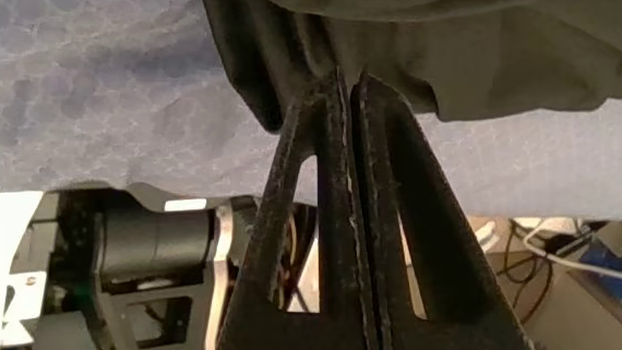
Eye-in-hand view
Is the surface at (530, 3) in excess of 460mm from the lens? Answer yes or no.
No
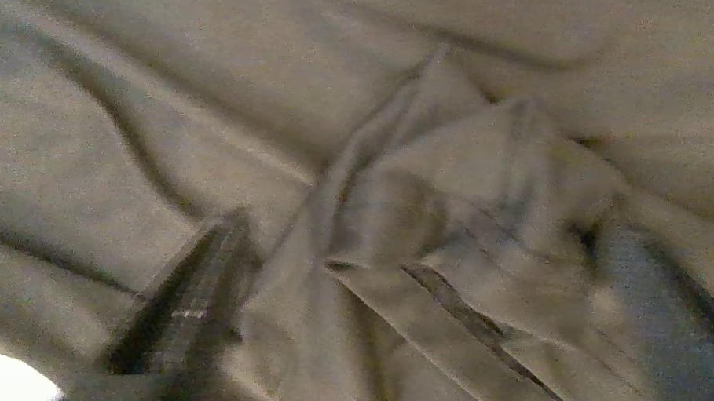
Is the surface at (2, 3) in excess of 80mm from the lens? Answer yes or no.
Yes
